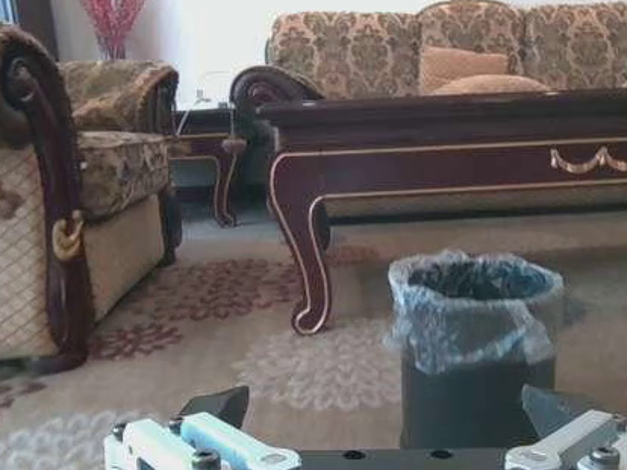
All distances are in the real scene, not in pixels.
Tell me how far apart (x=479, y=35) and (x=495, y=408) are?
262.5 centimetres

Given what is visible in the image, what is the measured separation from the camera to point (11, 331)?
1173 mm

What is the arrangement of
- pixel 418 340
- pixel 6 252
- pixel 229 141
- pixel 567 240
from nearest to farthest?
pixel 418 340
pixel 6 252
pixel 567 240
pixel 229 141

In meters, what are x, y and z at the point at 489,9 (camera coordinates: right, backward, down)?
(0.894, -3.004, -1.137)

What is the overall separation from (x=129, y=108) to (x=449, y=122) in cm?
101.2

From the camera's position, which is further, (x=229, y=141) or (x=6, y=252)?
(x=229, y=141)

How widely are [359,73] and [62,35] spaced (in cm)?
161.6

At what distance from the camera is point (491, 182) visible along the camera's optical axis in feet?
4.18

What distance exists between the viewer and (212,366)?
1228 mm

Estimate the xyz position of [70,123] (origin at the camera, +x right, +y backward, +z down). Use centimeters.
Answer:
(-48.2, -123.0, -22.0)

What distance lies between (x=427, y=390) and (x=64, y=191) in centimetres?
84.3

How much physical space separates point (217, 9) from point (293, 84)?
1102 millimetres

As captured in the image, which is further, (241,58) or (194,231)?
(241,58)

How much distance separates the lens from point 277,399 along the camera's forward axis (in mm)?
1064

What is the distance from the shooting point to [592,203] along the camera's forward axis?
2488 mm

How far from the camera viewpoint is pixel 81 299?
1.27 m

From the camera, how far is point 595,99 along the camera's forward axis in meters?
1.20

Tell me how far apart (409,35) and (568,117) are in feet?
6.23

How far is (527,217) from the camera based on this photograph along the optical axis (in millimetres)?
2515

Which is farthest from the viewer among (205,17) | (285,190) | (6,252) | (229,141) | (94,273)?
(205,17)

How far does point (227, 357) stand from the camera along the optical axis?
126.7 centimetres

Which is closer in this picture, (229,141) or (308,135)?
(308,135)

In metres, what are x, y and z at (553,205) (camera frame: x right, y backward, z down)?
(1.032, -2.504, -0.127)
